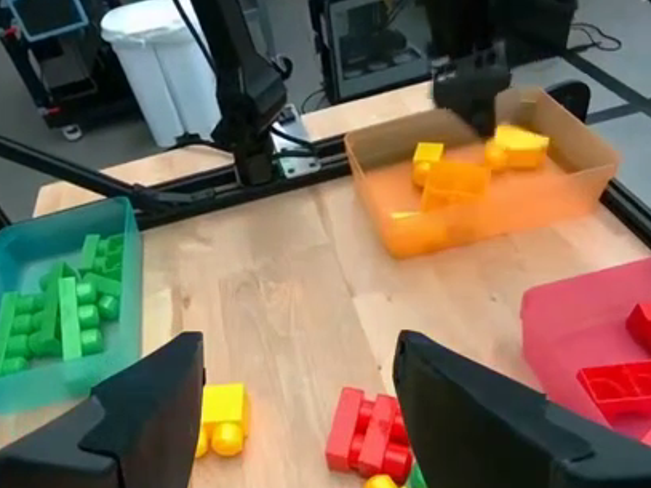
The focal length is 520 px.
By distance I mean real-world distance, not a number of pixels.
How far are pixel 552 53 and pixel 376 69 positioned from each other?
0.819m

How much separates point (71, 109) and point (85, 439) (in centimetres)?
295.5

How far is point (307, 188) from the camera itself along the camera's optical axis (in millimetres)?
713

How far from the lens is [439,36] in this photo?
45.7 centimetres

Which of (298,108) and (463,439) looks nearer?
(463,439)

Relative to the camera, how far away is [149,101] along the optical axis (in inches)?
89.69

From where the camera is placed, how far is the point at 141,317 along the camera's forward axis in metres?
0.573

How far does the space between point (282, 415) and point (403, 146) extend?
0.391 metres

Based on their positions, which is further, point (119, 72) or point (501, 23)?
point (119, 72)

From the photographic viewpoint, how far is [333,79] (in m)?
2.398

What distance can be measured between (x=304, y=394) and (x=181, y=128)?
84.63 inches

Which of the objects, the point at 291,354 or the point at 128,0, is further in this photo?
the point at 128,0

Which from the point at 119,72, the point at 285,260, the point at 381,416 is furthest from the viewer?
the point at 119,72

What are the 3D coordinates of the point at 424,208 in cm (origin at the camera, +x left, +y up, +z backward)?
(-11.1, 4.0, -61.9)

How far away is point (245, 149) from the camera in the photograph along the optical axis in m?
0.658

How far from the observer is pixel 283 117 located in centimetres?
79.0

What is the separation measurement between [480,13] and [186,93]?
6.682 feet

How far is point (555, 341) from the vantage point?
0.489 m

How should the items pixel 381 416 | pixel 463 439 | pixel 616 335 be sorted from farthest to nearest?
pixel 616 335, pixel 381 416, pixel 463 439

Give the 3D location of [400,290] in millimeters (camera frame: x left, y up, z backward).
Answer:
(-77, -50, -564)

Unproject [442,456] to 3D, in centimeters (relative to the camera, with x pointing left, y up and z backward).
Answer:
(-1.9, -3.5, -8.7)

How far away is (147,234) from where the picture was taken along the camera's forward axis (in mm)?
686

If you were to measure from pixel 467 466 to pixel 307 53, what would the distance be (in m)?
3.075
